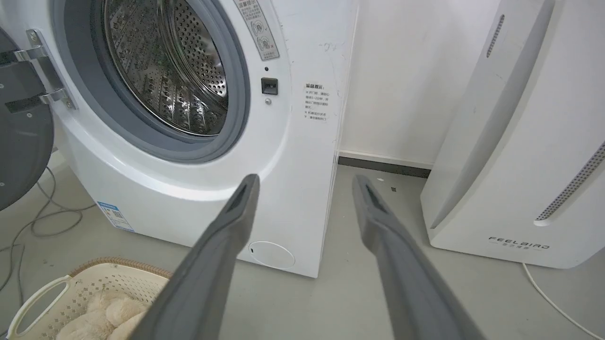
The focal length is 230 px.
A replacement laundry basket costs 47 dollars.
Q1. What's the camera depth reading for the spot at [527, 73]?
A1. 38.6 cm.

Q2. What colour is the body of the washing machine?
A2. White

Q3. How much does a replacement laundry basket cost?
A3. 47 dollars

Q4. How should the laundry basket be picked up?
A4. Grip it by its handle or rim and lift it level so the contents don't spill out.

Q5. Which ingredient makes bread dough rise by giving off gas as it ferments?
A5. Yeast

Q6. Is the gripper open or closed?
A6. Open

